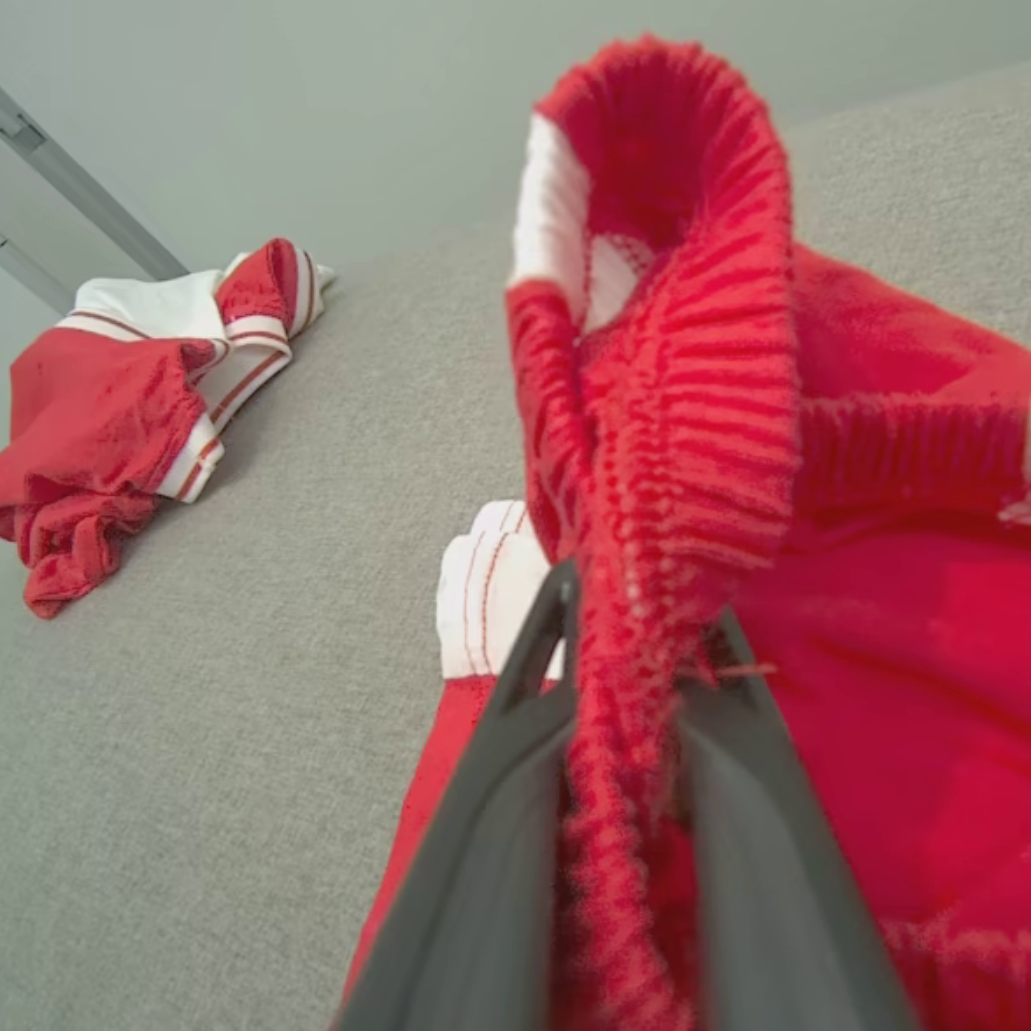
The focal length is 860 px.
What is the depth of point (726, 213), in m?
0.10
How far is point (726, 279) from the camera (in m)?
0.09
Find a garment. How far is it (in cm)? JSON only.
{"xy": [142, 372], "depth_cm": 36.1}
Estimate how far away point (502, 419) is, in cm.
29.5
